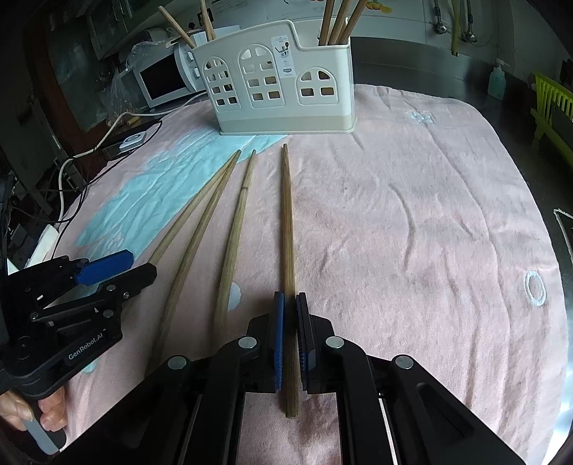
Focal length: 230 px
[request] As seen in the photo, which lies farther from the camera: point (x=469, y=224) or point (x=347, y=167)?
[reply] point (x=347, y=167)
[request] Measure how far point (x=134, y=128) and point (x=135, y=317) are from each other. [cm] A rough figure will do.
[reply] about 94 centimeters
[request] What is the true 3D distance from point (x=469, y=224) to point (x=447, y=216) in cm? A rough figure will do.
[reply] about 2 centimeters
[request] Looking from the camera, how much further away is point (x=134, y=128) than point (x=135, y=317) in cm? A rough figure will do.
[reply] about 58 centimeters
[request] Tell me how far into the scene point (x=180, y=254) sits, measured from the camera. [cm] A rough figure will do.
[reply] about 17 centimeters
